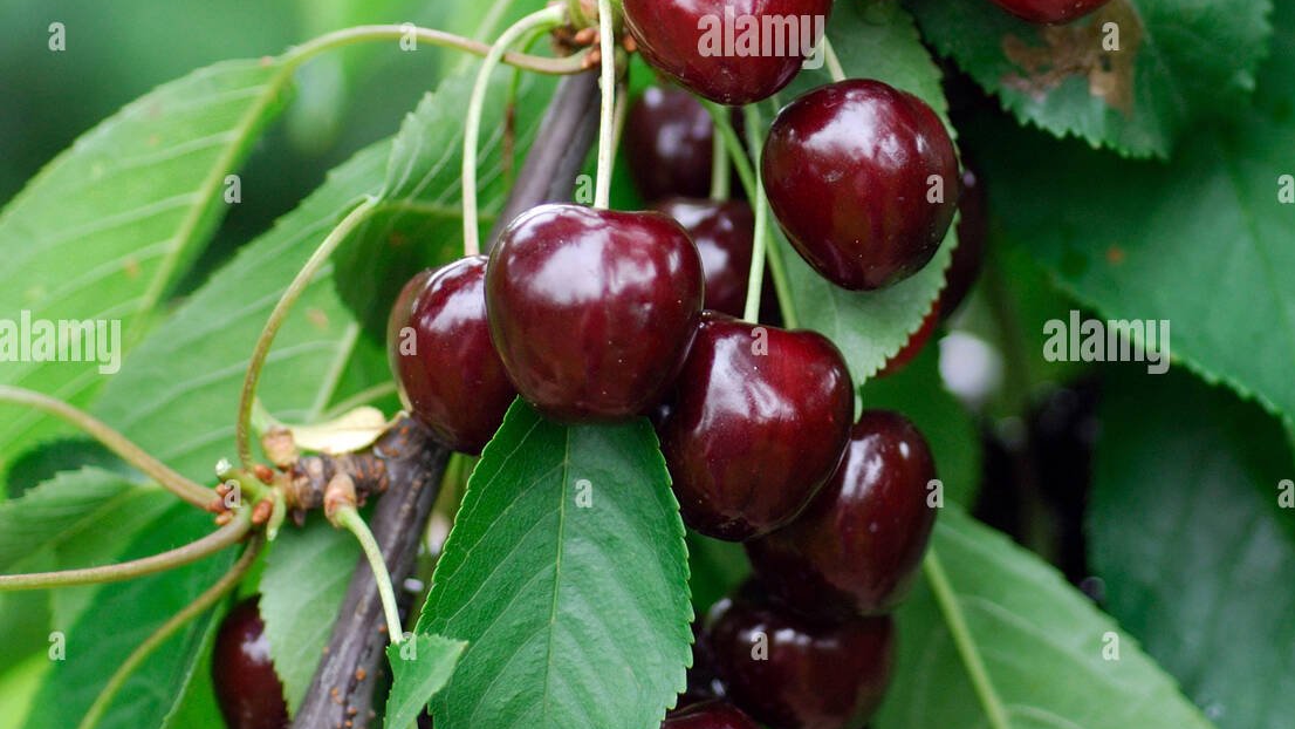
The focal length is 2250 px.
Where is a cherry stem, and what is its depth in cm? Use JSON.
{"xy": [391, 626], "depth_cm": 25.8}
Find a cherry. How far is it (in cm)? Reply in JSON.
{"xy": [754, 426], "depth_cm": 25.4}
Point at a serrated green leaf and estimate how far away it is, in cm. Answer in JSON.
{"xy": [559, 611], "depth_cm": 26.0}
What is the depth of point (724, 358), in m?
0.259
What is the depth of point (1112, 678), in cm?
31.3
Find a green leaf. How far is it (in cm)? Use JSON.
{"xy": [1242, 215], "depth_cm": 30.9}
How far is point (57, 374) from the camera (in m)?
0.321
